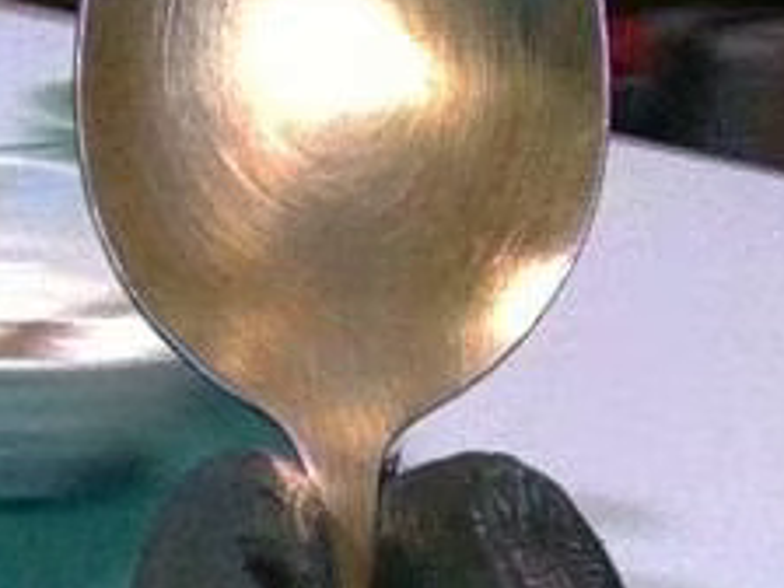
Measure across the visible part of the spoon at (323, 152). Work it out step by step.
True span ≈ 4.2 cm
Edge pixels: (82, 152), (603, 152)
Span in pixels = 603 − 82 = 521 px
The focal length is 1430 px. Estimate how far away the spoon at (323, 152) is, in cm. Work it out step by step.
Distance from the camera = focal length × true span / span in pixels = 1430 × 4.2 / 521 = 11.5 cm
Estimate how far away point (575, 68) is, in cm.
11.8
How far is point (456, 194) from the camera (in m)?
0.115
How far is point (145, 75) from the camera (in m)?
0.115
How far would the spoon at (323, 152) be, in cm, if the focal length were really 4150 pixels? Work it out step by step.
Distance from the camera = focal length × true span / span in pixels = 4150 × 4.2 / 521 = 33.5 cm
